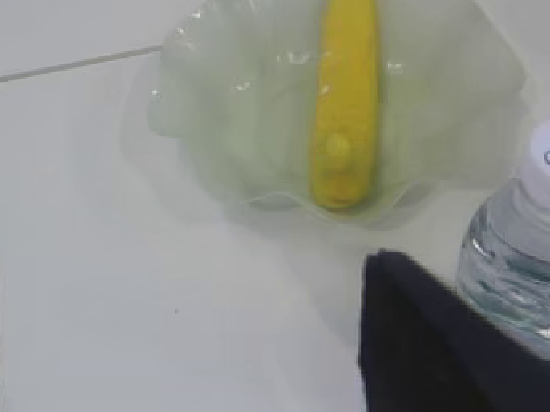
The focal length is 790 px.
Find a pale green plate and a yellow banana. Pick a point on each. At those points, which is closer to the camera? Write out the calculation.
Pale green plate: at (234, 95), depth ≈ 53.7 cm
Yellow banana: at (342, 164), depth ≈ 39.4 cm
Compare the depths: 39.4 < 53.7
Closer to the camera: yellow banana
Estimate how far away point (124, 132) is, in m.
0.546
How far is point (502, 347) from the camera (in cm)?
9.0
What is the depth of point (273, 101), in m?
0.537
